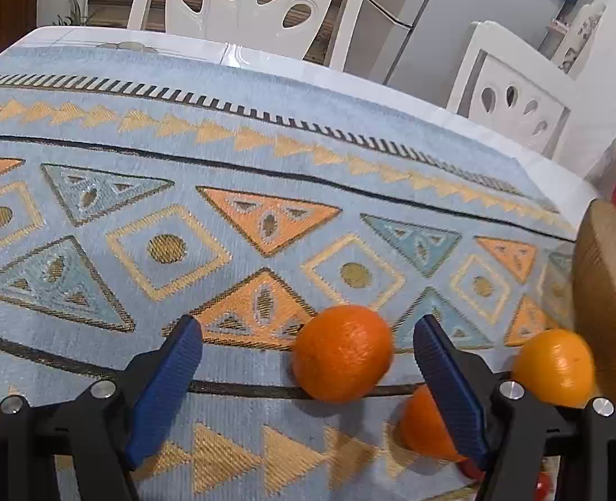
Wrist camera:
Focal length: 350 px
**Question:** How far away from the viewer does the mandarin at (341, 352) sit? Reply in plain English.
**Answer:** The camera is 4.9 inches from the mandarin at (341, 352).

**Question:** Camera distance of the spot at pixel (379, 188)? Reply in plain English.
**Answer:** Looks like 9.6 inches.

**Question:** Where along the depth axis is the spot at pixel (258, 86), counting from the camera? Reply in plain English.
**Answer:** The camera is 12.1 inches from the spot at pixel (258, 86).

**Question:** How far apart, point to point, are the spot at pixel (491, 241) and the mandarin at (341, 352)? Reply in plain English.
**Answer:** roughly 7.6 inches

